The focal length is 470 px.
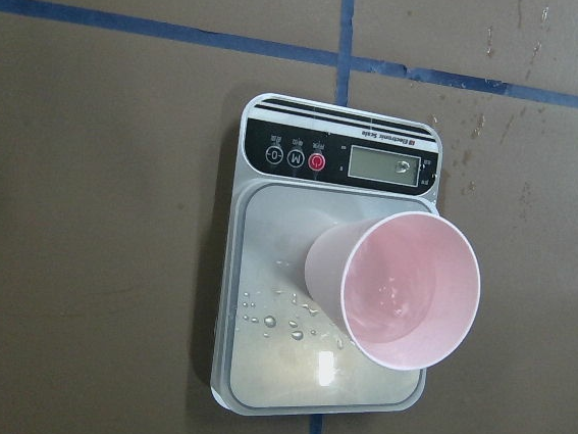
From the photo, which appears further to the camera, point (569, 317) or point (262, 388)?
point (569, 317)

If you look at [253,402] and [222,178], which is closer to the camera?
[253,402]

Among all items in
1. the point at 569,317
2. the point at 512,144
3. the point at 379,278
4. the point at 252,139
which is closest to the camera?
the point at 379,278

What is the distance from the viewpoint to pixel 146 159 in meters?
0.305

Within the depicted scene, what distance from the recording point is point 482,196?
14.87 inches

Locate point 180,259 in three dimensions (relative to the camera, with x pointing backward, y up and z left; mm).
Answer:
(-313, -28, 71)

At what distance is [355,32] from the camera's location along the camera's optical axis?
1.117ft

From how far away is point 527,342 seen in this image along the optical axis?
0.397 m

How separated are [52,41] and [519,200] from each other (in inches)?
14.11

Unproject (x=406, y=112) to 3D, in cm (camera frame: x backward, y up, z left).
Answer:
(-35.5, 7.8, -8.8)

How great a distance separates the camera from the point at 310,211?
0.301m

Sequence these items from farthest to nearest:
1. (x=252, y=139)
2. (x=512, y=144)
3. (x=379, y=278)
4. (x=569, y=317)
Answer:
(x=569, y=317) → (x=512, y=144) → (x=252, y=139) → (x=379, y=278)

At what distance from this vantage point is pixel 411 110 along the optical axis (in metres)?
0.356

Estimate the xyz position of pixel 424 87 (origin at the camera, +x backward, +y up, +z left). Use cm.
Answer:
(-35.8, 9.8, -10.3)

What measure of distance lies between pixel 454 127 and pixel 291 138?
14.1cm

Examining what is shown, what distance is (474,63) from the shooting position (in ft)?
1.212

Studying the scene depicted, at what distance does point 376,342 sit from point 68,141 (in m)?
0.218

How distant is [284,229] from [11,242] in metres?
0.164

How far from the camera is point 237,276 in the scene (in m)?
0.292

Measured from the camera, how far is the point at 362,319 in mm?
279

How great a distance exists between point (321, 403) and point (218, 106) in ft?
0.677

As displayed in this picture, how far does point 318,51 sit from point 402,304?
18.2cm

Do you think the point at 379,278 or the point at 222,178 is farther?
the point at 222,178
